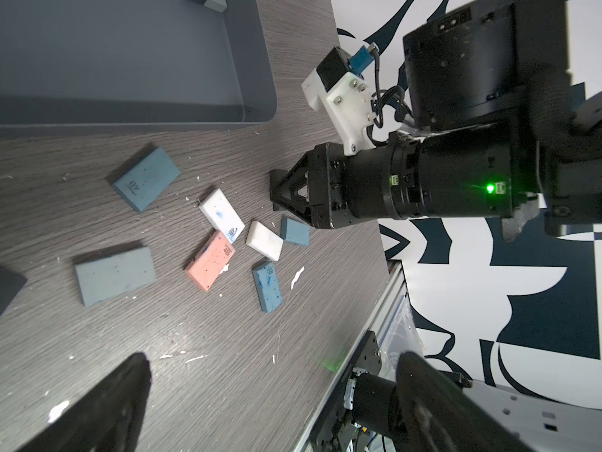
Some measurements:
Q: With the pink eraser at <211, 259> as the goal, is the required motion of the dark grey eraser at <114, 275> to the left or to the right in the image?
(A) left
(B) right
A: (B)
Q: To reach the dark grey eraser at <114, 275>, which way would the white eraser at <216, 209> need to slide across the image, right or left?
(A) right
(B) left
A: (B)
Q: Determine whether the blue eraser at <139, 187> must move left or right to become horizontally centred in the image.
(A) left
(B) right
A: (B)
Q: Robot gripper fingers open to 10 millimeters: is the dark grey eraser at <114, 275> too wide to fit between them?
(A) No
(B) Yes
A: (B)
